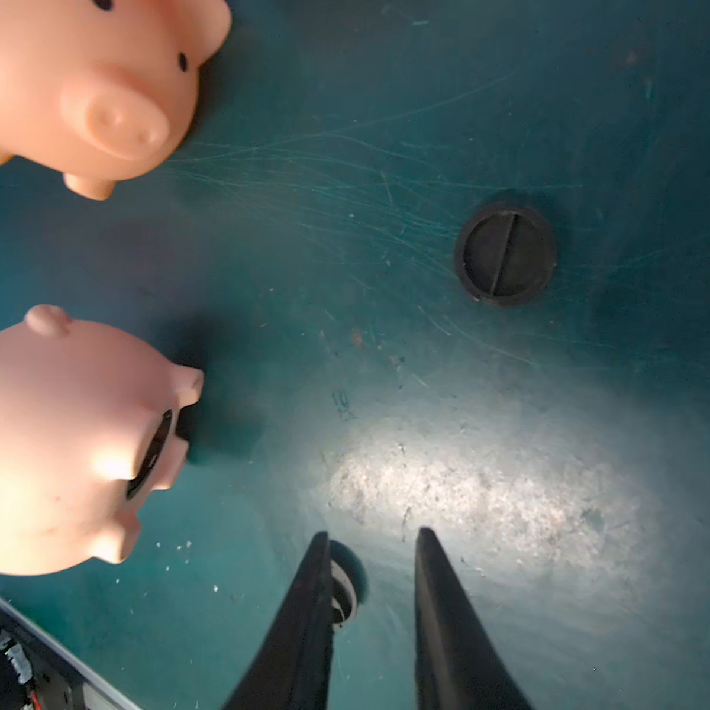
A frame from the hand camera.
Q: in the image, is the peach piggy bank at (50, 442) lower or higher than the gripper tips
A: higher
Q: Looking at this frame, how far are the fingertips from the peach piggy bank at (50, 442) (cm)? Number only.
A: 15.2
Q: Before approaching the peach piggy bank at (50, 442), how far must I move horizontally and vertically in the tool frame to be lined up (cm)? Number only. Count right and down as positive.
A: (-13.4, 2.6)
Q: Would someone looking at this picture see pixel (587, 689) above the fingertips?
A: no
